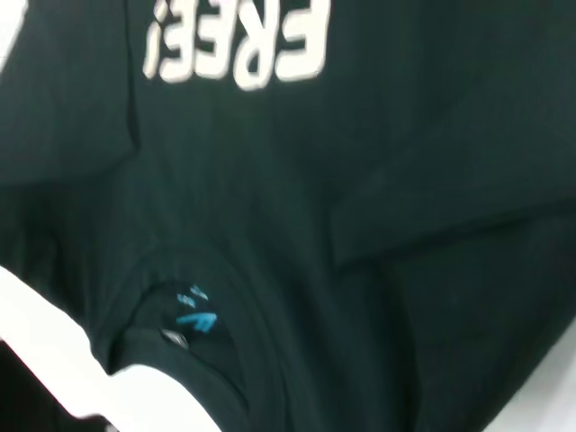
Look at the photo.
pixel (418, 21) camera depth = 9 in.
